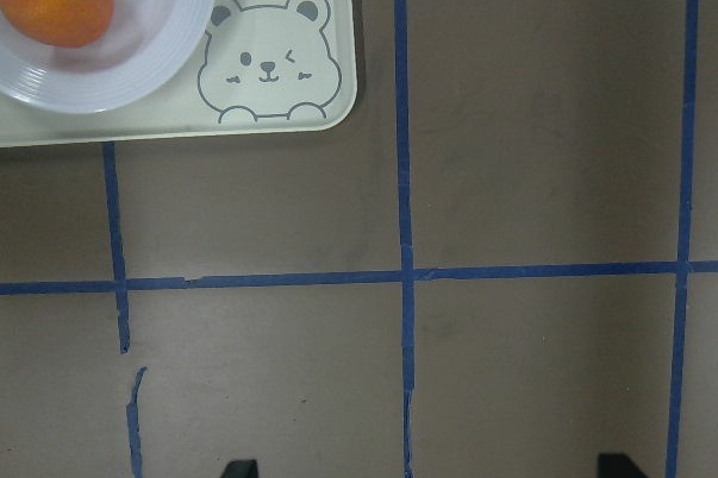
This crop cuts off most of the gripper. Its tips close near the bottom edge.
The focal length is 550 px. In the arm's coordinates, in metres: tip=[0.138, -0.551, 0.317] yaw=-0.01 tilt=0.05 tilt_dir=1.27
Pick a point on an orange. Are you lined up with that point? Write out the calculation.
Orange: at (60, 8)
Where the gripper would land: (393, 312)
Gap right in the picture ≈ -0.235 m
Gap up in the picture ≈ 0.236 m
Picture right, in the arm's axes = (cos(yaw), sin(yaw)) = (cos(-0.01), sin(-0.01)) = (1.000, -0.010)
Picture up, in the arm's axes = (-sin(yaw), cos(yaw)) = (0.010, 1.000)
Move = gap right × picture right + gap up × picture up = -0.235 × (1.000, -0.010) + 0.236 × (0.010, 1.000) = (-0.233, 0.238) m
Goal = tip + move = (0.138, -0.551) + (-0.233, 0.238) = (-0.095, -0.313) m
Length of the move = √((-0.233)² + 0.238²) = 0.333 m
Lined up (within 0.02 m)? 0.333 ≥ 0.02, so no
